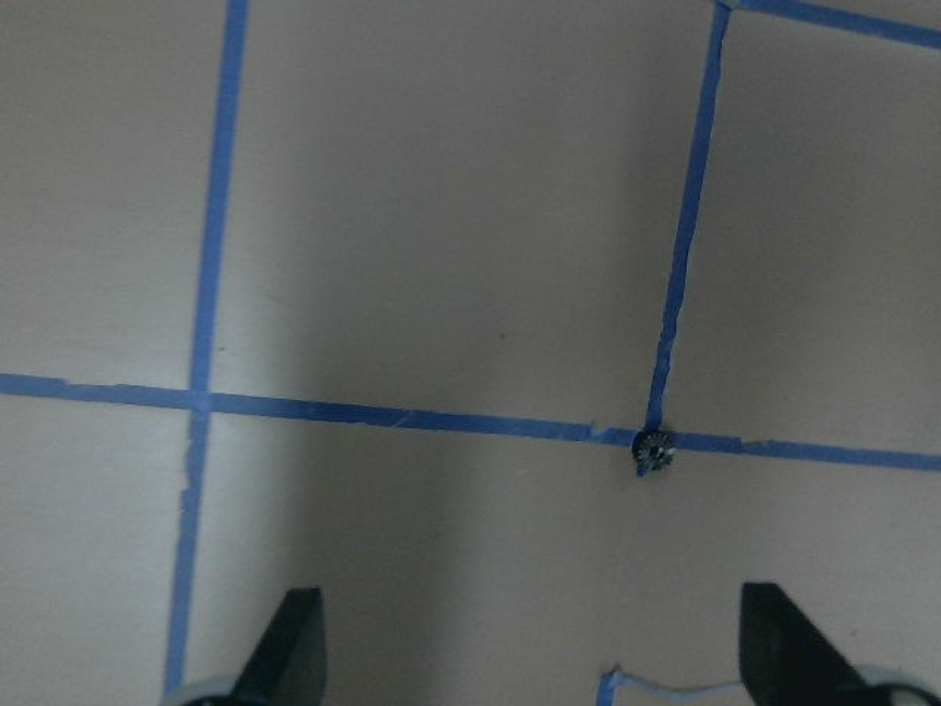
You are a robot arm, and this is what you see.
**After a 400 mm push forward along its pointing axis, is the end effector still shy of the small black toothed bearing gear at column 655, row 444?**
no

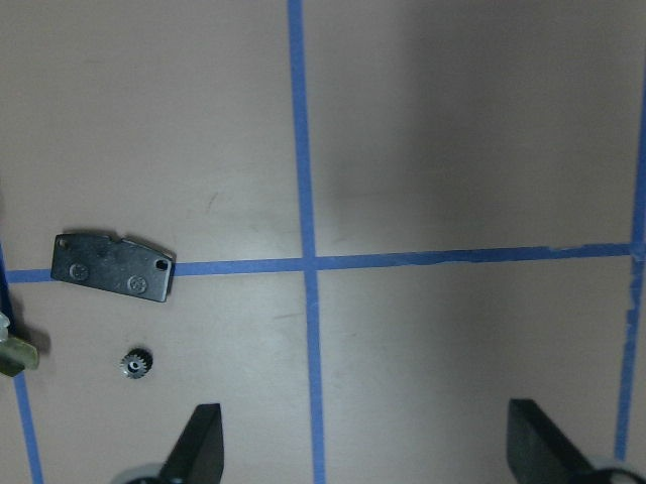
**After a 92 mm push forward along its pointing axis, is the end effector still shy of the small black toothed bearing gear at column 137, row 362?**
yes

